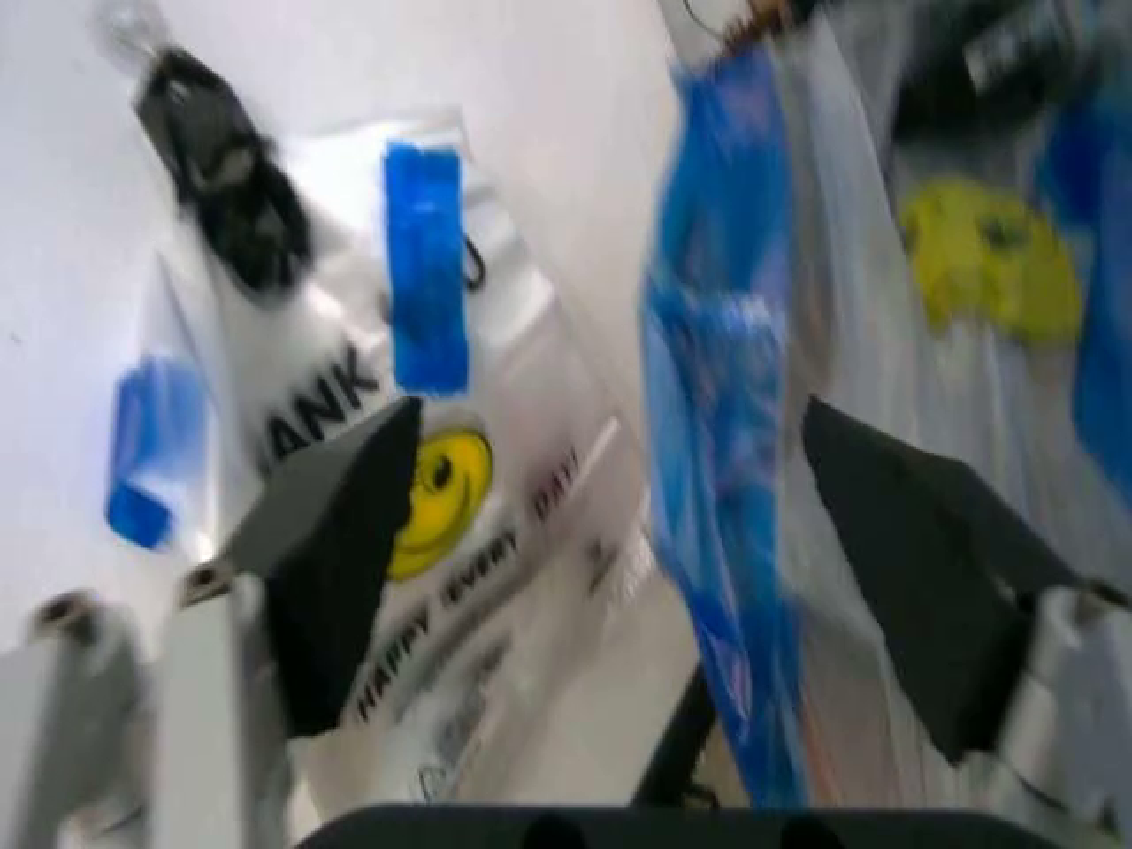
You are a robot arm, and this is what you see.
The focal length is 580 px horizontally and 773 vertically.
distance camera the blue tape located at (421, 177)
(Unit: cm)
Maybe 39.0 centimetres.
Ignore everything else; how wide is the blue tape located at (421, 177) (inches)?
About 1.9 inches.
